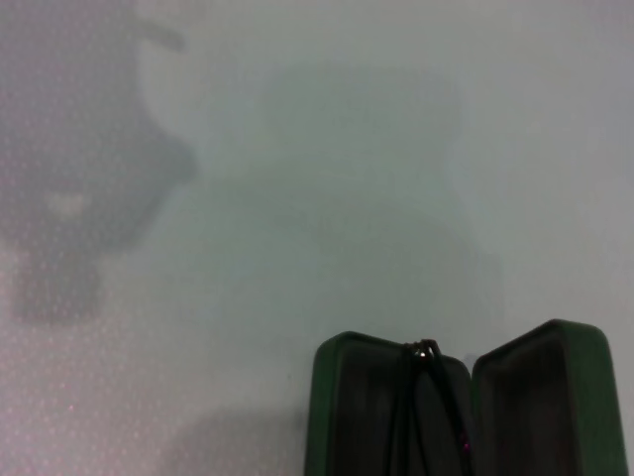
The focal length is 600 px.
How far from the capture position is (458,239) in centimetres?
26.7

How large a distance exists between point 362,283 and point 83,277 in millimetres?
101

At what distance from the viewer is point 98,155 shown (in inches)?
7.68

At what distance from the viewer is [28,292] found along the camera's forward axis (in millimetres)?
171

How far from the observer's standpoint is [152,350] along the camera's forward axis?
183mm

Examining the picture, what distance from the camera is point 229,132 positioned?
0.224 meters

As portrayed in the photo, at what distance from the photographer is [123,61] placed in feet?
0.694

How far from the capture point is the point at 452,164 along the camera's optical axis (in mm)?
283

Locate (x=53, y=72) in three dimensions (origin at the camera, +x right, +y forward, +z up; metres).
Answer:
(-0.088, 0.197, 0.054)

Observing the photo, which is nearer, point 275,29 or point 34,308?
point 34,308

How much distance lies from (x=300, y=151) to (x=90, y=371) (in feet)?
0.373

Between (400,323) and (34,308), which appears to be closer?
(34,308)

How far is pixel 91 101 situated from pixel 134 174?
0.028m

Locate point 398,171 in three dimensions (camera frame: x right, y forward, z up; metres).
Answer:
(0.033, 0.263, 0.030)

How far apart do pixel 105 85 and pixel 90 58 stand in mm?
11

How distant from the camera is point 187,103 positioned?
219 millimetres

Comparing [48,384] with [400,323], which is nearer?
[48,384]

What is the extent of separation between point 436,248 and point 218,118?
0.106 meters

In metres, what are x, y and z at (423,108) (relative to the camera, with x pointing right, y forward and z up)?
(0.048, 0.287, 0.062)

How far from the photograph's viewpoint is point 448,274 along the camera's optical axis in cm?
25.7

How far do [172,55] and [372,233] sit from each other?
102 millimetres
